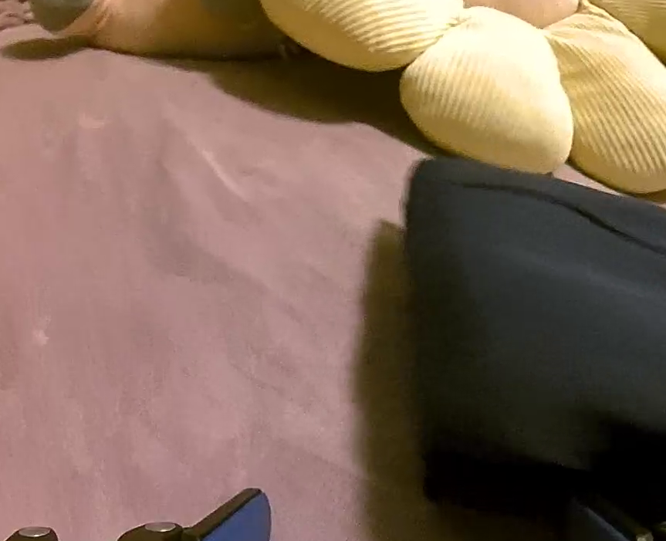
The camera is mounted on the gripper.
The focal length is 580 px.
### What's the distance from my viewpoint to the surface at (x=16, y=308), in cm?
Somewhere near 21.6 cm.

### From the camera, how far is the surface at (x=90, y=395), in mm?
I'd estimate 187 mm.

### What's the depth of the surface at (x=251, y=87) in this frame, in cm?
The surface at (x=251, y=87) sits about 46.1 cm away.

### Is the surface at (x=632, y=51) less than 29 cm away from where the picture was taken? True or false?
false

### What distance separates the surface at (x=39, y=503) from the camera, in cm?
It's 14.9 cm away.

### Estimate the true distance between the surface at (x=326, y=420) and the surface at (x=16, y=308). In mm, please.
~138 mm

